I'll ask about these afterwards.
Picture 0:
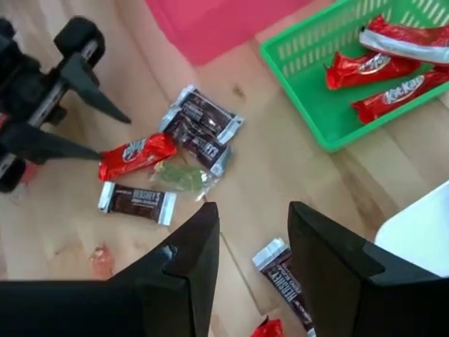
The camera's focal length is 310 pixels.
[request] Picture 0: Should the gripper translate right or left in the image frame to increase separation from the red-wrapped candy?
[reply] Left.
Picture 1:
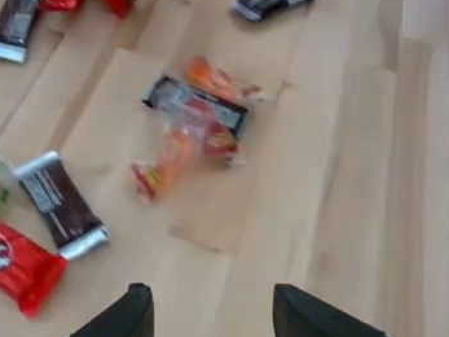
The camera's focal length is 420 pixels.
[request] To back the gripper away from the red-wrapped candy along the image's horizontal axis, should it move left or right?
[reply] Right.
